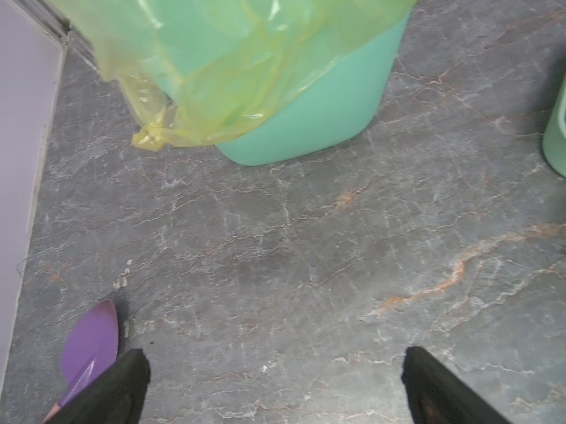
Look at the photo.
You're looking through the wrist camera. How would you move to aim straight at the yellow-green liner @ 198,64, in cm?
Roughly 2.6 cm left and 9.3 cm up.
How far forward until the jaws are level with the yellow-green liner @ 198,64, in cm?
5.5 cm in the pointing direction.
